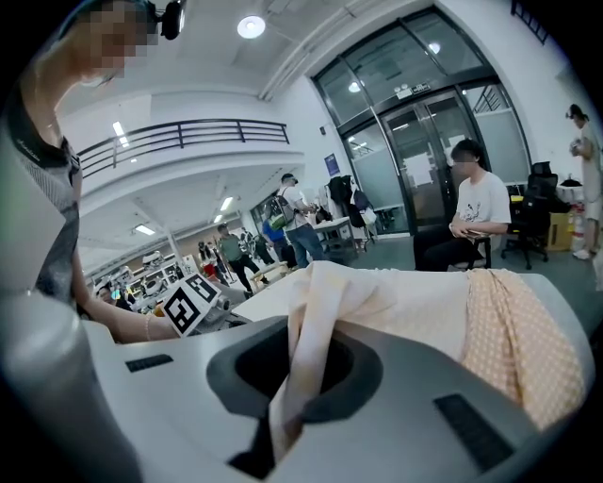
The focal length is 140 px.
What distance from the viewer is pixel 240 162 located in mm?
2300

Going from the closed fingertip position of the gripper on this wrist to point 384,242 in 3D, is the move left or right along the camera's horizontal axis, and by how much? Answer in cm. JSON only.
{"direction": "right", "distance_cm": 169.2}

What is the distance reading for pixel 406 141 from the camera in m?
1.844

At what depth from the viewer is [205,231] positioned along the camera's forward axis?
471.2cm

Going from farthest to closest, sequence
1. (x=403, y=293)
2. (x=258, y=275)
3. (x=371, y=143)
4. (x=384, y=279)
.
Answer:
(x=371, y=143) → (x=258, y=275) → (x=384, y=279) → (x=403, y=293)

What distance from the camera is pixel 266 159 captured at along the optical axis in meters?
2.621

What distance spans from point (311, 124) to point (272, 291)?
11.879 feet

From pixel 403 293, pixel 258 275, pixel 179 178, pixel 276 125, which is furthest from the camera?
pixel 276 125

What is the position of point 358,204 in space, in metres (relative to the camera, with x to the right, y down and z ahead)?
(1.056, -0.749, 2.434)

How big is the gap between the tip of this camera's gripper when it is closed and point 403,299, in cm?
40.3

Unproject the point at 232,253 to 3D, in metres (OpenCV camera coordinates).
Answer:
(-1.387, 0.160, 2.736)

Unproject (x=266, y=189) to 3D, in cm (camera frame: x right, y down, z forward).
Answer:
(-112.0, -183.9, 441.1)

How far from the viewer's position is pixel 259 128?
8.890 ft

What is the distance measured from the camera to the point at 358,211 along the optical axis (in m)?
2.512

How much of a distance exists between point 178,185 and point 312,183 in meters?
2.846

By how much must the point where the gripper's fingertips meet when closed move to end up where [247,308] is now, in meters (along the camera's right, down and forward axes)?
(-0.239, 0.236, 0.500)

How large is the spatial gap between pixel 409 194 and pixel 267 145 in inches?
118.52

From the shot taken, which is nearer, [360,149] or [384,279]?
[384,279]

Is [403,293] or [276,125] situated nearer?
[403,293]

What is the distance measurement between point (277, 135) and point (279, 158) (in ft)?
2.842

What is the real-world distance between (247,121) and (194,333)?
12.745 ft

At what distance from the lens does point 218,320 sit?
0.191 meters

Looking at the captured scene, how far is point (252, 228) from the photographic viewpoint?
5139 mm

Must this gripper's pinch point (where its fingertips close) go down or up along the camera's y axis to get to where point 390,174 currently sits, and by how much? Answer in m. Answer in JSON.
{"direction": "up", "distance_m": 1.443}

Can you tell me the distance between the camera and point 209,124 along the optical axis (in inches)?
80.31

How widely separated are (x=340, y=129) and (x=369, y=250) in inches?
104.16

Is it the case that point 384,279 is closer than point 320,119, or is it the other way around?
point 384,279
